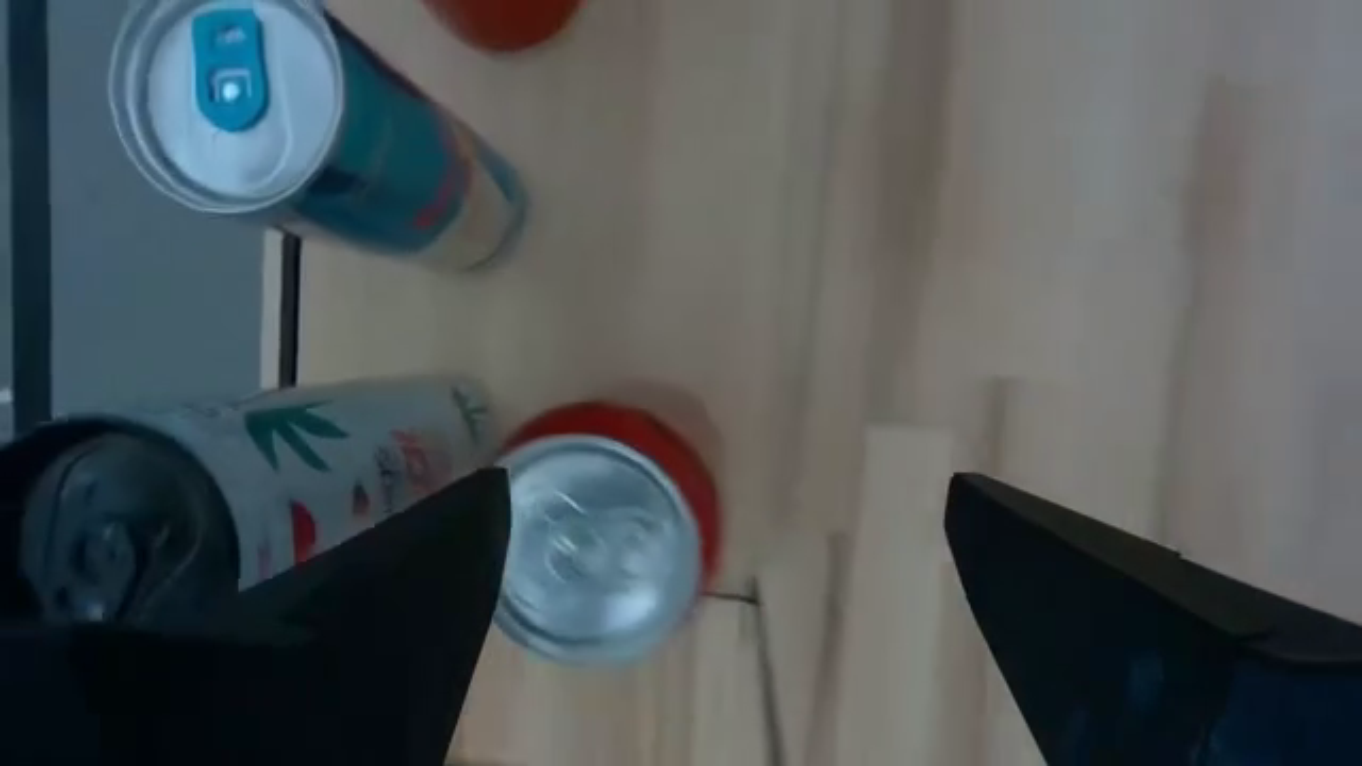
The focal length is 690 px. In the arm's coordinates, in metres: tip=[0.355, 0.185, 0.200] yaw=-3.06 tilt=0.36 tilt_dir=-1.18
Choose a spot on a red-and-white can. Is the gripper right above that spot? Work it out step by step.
Red-and-white can: pixel (611, 560)
Spot straight below the gripper: (761, 436)
Error right in the picture ≈ -0.033 m
Error up in the picture ≈ -0.020 m
Picture right, in the arm's axes = (cos(yaw), sin(yaw)) = (cos(-3.06), sin(-3.06)) = (-0.997, -0.082)
Picture up, in the arm's axes = (-sin(yaw), cos(yaw)) = (0.082, -0.997)
Move = error right * picture right + error up * picture up = -0.033 * (-0.997, -0.082) + (-0.020) * (0.082, -0.997) = (0.031, 0.023) m
Goal = tip + move = (0.355, 0.185) + (0.031, 0.023) = (0.386, 0.208) m
Length of the move = sqrt(0.031^2 + 0.023^2) = 0.039 m
Lined up (within 0.02 m)? 0.039 >= 0.02, so no
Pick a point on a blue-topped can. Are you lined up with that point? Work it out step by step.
Blue-topped can: pixel (281, 135)
Spot straight below the gripper: (761, 436)
Error right in the picture ≈ -0.100 m
Error up in the picture ≈ 0.073 m
Picture right, in the arm's axes = (cos(yaw), sin(yaw)) = (cos(-3.06), sin(-3.06)) = (-0.997, -0.082)
Picture up, in the arm's axes = (-sin(yaw), cos(yaw)) = (0.082, -0.997)
Move = error right * picture right + error up * picture up = -0.100 * (-0.997, -0.082) + 0.073 * (0.082, -0.997) = (0.106, -0.065) m
Goal = tip + move = (0.355, 0.185) + (0.106, -0.065) = (0.461, 0.120) m
Length of the move = sqrt(0.106^2 + (-0.065)^2) = 0.124 m
Lined up (within 0.02 m)? 0.124 >= 0.02, so no
